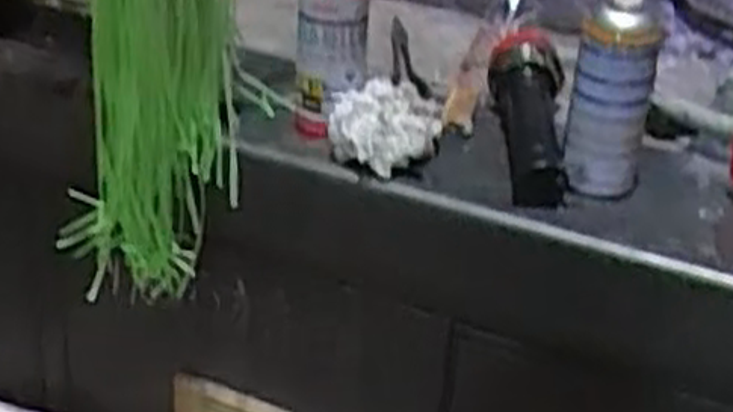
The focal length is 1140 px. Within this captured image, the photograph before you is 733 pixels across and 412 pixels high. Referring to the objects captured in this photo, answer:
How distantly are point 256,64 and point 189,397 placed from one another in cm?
37.7

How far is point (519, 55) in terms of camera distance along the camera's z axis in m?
1.083

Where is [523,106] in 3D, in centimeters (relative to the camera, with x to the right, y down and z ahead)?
(14.3, -9.1, 105.1)

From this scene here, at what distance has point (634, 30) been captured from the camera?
2.949 feet

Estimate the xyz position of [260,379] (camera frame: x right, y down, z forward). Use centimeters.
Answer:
(-11.5, 18.8, 122.9)

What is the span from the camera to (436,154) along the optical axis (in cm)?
105.7

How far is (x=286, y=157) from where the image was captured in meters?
1.037

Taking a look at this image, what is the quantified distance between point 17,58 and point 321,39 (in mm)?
346

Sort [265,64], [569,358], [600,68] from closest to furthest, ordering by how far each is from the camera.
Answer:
[600,68]
[569,358]
[265,64]

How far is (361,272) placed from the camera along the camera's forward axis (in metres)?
1.056

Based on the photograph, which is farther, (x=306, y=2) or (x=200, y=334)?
(x=200, y=334)

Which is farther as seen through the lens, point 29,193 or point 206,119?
point 29,193

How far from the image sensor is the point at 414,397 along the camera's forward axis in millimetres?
1132

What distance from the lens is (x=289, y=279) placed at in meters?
1.109

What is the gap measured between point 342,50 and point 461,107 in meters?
0.177

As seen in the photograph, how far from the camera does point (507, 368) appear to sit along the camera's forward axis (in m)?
1.045

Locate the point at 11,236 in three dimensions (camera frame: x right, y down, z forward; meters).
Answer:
(-0.405, 0.034, 1.282)

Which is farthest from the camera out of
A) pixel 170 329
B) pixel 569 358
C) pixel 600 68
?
pixel 170 329

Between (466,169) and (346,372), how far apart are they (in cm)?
26.4

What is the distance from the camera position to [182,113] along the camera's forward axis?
1.087 meters

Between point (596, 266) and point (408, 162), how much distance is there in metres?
0.183

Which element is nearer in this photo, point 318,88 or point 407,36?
point 318,88

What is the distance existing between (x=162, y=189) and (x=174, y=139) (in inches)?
3.01
